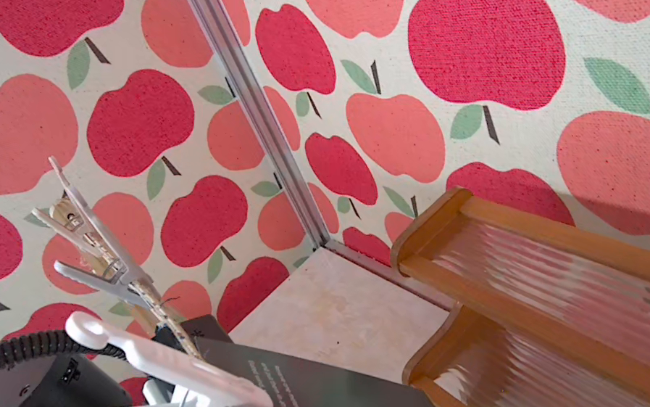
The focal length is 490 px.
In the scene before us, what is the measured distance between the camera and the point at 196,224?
937 mm

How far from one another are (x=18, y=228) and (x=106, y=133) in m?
0.19

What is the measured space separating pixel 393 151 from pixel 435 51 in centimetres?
18.2

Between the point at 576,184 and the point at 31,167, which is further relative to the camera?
the point at 31,167

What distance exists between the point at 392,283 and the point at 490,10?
1.653 ft

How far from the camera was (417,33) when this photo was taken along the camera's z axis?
0.58 m

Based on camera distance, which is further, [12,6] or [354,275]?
[354,275]

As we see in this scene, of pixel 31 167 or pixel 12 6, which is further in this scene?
pixel 31 167

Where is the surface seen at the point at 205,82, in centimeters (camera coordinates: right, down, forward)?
(-21.4, -19.8, 89.8)

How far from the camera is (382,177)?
0.79 metres

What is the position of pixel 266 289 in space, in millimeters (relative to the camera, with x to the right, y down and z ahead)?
(-130, 181, 1068)

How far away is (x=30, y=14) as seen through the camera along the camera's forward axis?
2.369 feet

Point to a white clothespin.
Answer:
[181, 399]

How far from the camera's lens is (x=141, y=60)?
82.5 cm

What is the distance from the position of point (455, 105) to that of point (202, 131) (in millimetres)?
494

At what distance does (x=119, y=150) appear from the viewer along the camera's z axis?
82.9 centimetres

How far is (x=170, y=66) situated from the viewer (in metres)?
0.86

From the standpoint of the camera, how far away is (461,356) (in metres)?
0.53
